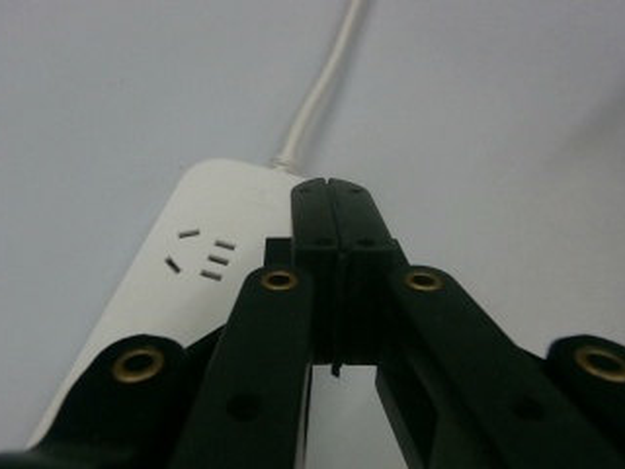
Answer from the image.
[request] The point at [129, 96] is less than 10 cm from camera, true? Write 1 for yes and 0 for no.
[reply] 0
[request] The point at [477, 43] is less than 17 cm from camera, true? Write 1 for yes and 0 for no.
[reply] 0
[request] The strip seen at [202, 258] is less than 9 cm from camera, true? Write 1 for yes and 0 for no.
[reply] 0
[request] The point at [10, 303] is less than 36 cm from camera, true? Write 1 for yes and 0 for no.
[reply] 1
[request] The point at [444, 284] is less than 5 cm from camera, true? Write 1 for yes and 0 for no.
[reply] 0
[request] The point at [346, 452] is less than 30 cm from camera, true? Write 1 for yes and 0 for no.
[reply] 1
